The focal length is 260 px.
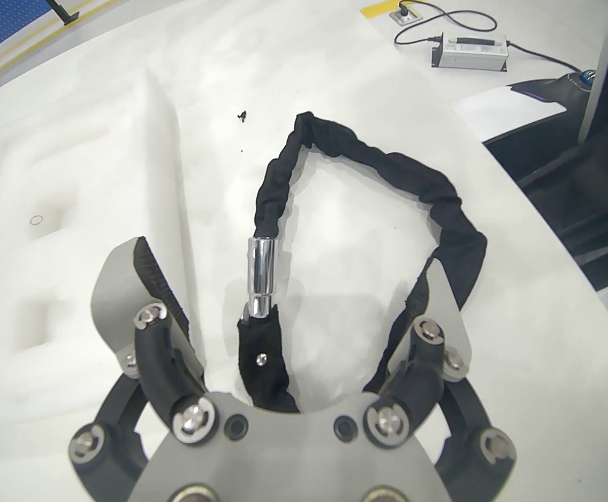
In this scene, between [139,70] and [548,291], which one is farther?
[139,70]

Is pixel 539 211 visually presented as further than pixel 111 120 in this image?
Yes

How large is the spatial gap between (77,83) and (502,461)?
54.9 centimetres

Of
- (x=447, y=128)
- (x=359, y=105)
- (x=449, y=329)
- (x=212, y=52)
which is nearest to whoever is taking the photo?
(x=449, y=329)

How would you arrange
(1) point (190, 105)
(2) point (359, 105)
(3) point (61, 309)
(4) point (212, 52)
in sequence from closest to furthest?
1. (3) point (61, 309)
2. (2) point (359, 105)
3. (1) point (190, 105)
4. (4) point (212, 52)

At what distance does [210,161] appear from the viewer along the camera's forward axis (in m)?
0.25

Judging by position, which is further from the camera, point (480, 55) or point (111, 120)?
point (480, 55)

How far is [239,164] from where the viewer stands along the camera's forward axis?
24.0 cm

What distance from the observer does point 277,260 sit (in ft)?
0.65

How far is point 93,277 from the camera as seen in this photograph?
173 mm

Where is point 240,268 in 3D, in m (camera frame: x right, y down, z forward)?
(-0.050, 0.014, 0.200)

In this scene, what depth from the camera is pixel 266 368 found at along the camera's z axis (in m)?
0.15

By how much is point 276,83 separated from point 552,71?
1418 mm

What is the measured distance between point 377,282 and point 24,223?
11.93 inches

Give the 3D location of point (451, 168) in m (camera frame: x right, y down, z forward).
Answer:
(0.122, -0.068, 0.212)

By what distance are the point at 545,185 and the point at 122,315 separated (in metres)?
0.70

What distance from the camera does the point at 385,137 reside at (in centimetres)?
23.2

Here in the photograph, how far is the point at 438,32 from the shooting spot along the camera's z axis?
1.16m

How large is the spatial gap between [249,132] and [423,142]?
166 millimetres

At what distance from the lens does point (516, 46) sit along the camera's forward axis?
1.06 meters

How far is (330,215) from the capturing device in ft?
0.68

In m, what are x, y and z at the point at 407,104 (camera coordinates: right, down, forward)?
(0.100, -0.141, 0.243)

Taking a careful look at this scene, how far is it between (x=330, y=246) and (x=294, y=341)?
0.243 ft
